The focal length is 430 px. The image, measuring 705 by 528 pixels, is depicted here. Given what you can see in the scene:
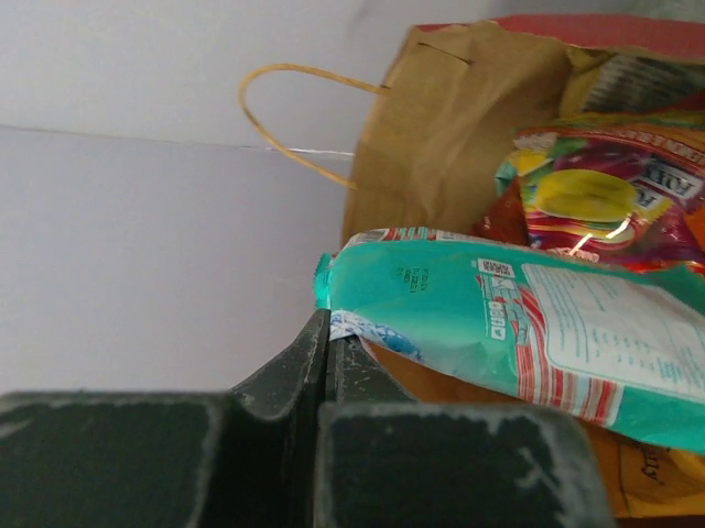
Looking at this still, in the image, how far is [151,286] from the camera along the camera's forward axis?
0.398 meters

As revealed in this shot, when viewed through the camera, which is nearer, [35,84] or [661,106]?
[661,106]

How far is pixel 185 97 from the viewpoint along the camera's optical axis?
38.5 centimetres

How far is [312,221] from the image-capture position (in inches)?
20.11

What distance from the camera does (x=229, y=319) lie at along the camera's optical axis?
1.405 ft

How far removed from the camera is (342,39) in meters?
0.357

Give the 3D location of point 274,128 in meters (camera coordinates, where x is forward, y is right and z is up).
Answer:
(0.468, -0.083, 0.151)

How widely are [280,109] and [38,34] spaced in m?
0.203

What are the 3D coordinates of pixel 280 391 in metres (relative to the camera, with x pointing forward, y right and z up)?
(0.075, -0.012, -0.022)

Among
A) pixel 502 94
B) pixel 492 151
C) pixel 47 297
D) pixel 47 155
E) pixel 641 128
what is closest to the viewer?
pixel 641 128

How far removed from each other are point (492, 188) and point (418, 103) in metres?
0.091

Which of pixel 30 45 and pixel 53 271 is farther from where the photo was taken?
pixel 53 271

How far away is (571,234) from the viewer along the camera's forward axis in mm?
245

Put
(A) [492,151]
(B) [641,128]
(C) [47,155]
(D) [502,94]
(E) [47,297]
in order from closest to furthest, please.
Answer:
(B) [641,128] < (D) [502,94] < (A) [492,151] < (E) [47,297] < (C) [47,155]

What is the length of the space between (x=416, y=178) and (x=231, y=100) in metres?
0.199

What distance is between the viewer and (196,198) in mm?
444

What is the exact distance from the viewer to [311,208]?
515 millimetres

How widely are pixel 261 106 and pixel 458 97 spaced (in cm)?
21.2

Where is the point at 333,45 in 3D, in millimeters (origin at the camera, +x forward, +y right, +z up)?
(362, -15, 187)

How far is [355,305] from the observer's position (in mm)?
129

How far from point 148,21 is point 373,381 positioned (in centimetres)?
32.4

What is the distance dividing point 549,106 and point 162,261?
1.158 ft
